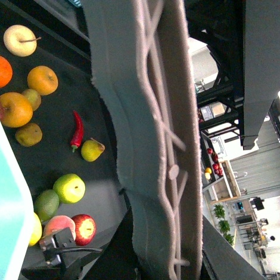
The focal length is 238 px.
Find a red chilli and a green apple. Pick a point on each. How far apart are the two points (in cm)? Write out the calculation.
Red chilli: at (77, 130), depth ≈ 79.9 cm
Green apple: at (69, 187), depth ≈ 61.9 cm
Offset in the image plane ≈ 16.1 cm
Depth offset = 79.9 − 61.9 = 18.0 cm
Distance = √(offset in the image plane² + depth offset²) = √(16.1² + 18.0²) = 24.1 cm
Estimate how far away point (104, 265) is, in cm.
6.2
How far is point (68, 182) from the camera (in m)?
0.624
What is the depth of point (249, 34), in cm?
36.3
